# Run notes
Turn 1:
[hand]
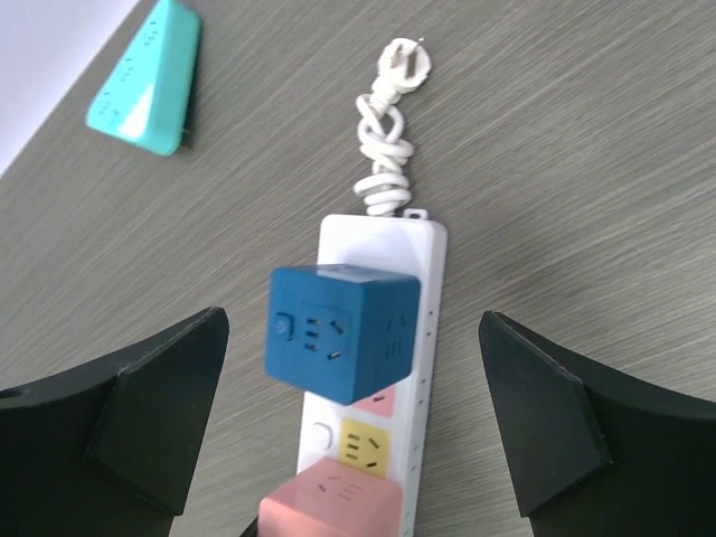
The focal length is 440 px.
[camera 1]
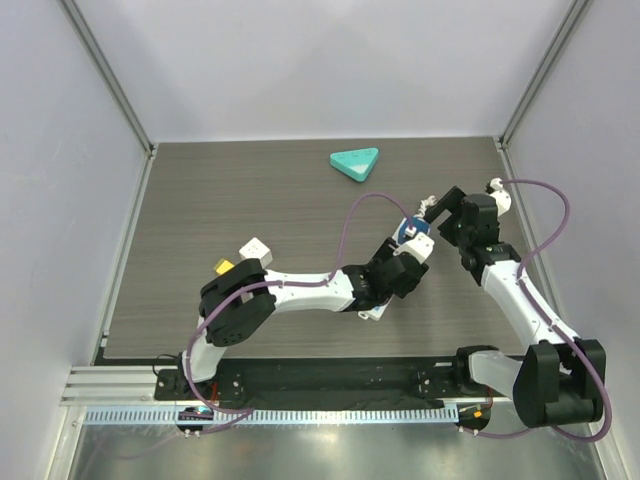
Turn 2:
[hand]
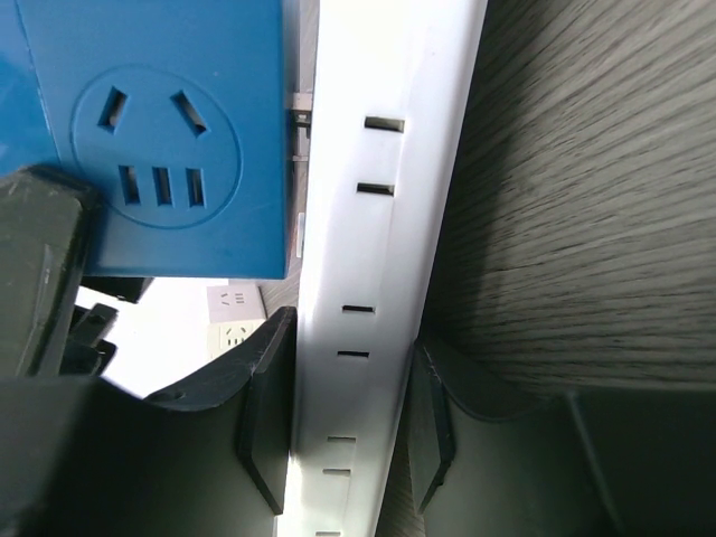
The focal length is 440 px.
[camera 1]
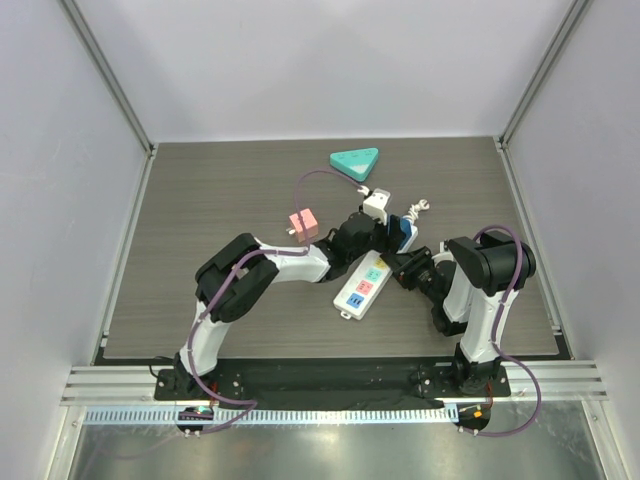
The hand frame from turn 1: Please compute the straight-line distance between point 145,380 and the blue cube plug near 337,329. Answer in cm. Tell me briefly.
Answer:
Looks like 12.1 centimeters.
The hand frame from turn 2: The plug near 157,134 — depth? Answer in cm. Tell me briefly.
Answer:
Roughly 9.3 centimeters from the viewpoint.
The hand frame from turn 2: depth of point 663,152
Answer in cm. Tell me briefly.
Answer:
Depth: 6.4 centimeters.
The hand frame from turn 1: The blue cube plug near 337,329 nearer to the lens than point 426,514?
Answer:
Yes.
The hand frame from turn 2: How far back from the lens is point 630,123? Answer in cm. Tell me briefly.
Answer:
Around 6.9 centimeters.
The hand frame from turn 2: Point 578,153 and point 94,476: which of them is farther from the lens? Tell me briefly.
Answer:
point 578,153
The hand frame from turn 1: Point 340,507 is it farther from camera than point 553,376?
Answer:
Yes.
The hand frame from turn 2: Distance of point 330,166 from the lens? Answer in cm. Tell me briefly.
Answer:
Somewhere near 9.5 centimeters.
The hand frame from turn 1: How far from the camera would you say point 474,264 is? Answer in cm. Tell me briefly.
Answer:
26.9 centimeters from the camera.
